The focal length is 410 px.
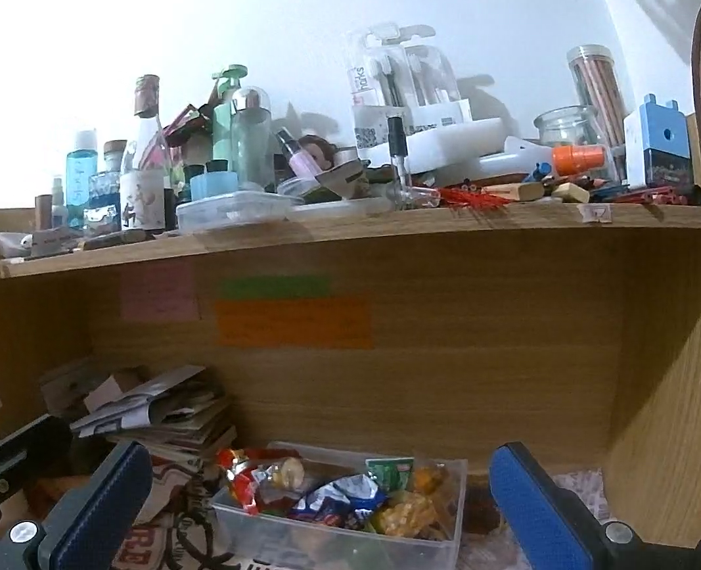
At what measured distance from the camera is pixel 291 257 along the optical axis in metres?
0.489

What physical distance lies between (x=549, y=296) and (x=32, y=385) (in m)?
0.690

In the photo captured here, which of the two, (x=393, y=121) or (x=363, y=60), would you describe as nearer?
(x=393, y=121)

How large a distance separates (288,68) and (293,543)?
55.7 cm

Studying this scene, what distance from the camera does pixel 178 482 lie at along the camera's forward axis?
1.341 ft

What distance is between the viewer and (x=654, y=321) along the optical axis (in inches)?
13.08

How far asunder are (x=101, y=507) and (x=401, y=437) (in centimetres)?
46.2

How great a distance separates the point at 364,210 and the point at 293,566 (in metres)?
0.354

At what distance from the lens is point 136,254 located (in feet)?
0.950

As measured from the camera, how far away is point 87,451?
47.4 centimetres

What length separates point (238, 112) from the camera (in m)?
0.374

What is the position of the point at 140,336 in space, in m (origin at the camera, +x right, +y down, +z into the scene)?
(-0.318, 0.073, 0.555)

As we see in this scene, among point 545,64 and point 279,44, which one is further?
point 279,44

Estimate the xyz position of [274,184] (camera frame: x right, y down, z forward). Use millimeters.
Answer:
(-74, -101, 391)

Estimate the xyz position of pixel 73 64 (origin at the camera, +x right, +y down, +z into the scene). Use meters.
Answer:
(-0.500, -0.438, 0.547)

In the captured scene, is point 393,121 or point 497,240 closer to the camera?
point 393,121

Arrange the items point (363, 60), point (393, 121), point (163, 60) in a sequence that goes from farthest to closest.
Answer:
1. point (163, 60)
2. point (363, 60)
3. point (393, 121)

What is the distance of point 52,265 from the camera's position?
31.3cm

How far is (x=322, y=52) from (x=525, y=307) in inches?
15.78

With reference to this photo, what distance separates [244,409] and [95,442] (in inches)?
9.50

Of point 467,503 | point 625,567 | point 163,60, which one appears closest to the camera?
point 625,567

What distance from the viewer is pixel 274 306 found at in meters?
0.503

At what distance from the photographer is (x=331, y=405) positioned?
1.652 ft
